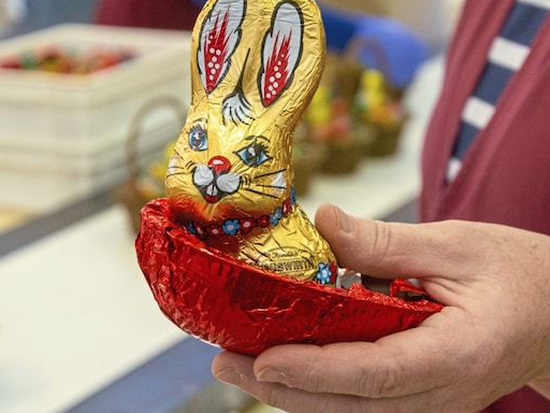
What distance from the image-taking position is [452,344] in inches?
18.1

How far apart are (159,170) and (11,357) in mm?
452

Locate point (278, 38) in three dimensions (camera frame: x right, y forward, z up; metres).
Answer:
(0.00, 0.46, 0.08)

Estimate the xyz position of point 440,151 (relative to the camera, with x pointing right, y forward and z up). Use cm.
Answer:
(13, 75, 4)

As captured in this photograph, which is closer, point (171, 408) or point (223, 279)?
point (223, 279)

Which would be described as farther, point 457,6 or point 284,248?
point 457,6

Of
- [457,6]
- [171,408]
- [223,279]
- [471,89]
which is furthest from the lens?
[457,6]

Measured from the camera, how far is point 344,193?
157 centimetres

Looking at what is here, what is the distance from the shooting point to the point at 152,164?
5.41ft

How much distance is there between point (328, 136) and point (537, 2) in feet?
3.06

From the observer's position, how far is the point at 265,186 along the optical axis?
0.47 m

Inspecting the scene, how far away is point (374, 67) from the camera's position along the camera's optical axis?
2041 millimetres

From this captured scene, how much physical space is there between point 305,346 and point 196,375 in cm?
54

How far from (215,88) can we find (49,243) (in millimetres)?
943

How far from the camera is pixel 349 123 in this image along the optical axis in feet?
5.68

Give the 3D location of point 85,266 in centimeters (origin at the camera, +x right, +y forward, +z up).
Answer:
(-25, 128, -8)

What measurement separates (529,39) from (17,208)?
1292mm

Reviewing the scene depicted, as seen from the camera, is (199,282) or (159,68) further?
(159,68)

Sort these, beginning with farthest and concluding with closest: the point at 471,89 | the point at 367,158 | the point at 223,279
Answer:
the point at 367,158
the point at 471,89
the point at 223,279

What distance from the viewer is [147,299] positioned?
1.18m

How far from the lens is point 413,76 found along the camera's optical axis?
2095 millimetres

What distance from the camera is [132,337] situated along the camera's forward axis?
1069 millimetres

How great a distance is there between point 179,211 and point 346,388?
0.12 m
